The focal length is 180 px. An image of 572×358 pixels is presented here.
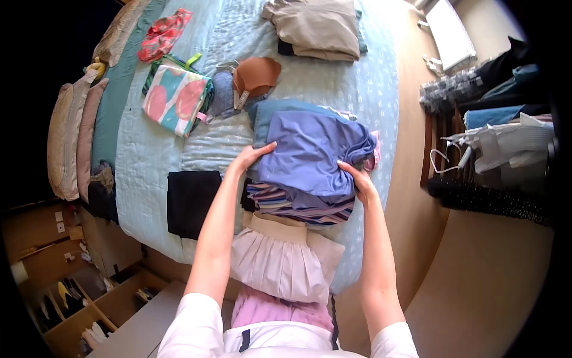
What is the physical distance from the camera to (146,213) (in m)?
0.63

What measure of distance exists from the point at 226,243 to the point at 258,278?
254mm

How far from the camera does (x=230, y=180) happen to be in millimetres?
406

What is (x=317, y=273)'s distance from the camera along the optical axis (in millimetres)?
470

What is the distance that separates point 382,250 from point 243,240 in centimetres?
37.9

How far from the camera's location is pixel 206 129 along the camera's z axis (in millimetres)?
566

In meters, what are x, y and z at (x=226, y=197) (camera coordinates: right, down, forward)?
(-0.111, 0.029, 0.381)

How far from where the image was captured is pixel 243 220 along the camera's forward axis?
21.61 inches

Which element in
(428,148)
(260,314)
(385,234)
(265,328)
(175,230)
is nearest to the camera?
(385,234)

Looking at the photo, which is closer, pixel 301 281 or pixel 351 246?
pixel 301 281

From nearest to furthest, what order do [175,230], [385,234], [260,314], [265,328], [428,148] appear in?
[385,234] < [265,328] < [260,314] < [175,230] < [428,148]

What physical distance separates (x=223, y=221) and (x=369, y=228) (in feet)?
1.03

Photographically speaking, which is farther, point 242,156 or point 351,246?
point 351,246

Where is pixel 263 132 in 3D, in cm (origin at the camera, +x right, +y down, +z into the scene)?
(-4.0, -13.5, 47.3)

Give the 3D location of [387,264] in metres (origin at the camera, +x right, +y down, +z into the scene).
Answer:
(0.220, 0.163, 0.297)

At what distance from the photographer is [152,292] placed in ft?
3.91

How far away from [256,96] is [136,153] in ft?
1.83

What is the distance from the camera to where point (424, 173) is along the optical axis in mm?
1030

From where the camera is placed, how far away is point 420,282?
1.05m

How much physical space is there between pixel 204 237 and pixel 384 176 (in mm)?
526

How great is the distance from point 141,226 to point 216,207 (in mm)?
594

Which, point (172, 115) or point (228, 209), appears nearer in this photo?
point (228, 209)

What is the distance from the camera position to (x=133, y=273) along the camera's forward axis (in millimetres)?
1279
